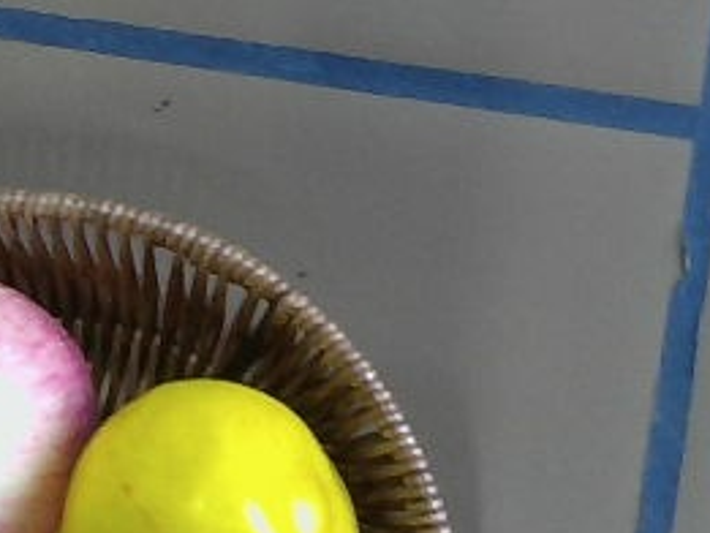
[request] Please estimate how far pixel (80, 466) lies from pixel (452, 186). I need it in centimetres.
[reply] about 12.8 cm
[request] Can you tell me whether pixel (316, 276) or pixel (183, 452) is closer to the camera?
[reply] pixel (183, 452)
[request] camera to pixel (150, 101) distance pls
I need it in centimetres.
[reply] about 37.0 cm
[request] How far from the camera would you say pixel (107, 142) is (centimetres)?
[reply] about 37.2 cm
[request] How far away does pixel (420, 403) sit from the point where this was shot (centimetres)?
[reply] about 36.3 cm
[request] How far do you reckon pixel (316, 276) is from pixel (183, 452) (centimetres)?
[reply] about 8.7 cm
